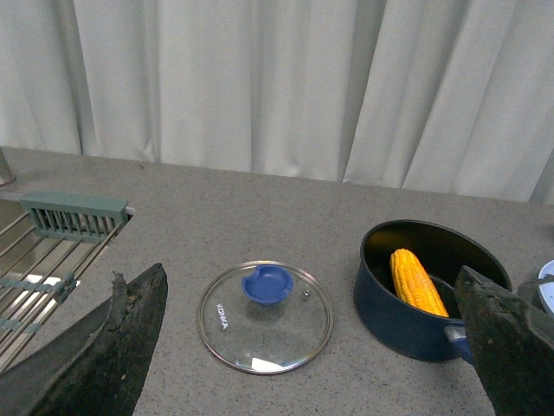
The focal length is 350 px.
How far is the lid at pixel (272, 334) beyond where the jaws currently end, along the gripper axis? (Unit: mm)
Roughly 206mm.
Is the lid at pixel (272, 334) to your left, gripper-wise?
Yes.
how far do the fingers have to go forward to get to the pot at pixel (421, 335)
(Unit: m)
Roughly 0.173m.
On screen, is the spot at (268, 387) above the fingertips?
No.
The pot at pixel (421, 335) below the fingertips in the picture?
Yes.
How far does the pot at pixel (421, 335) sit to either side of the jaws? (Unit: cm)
Right by 14.5cm.
